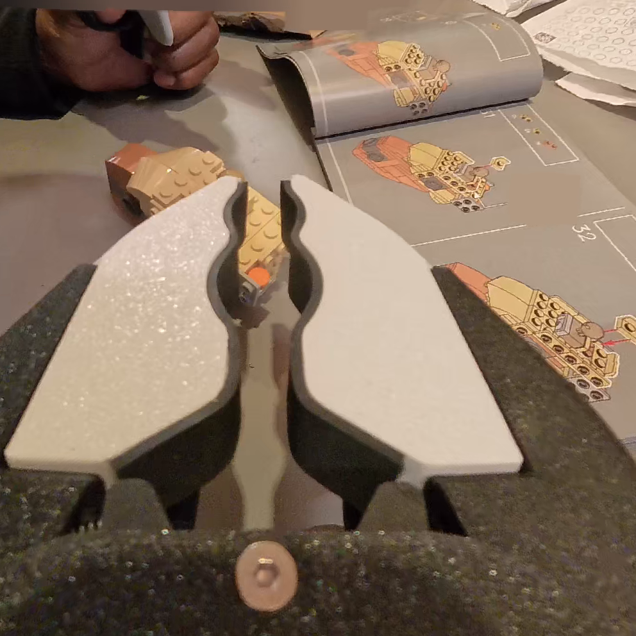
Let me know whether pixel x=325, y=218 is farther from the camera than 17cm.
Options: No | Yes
No
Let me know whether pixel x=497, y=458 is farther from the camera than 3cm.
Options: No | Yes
Yes
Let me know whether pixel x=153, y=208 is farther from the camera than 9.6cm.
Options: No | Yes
Yes
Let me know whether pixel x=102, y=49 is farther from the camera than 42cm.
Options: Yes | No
No
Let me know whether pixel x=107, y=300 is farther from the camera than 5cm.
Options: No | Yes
Yes
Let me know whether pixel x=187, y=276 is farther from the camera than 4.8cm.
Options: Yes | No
Yes
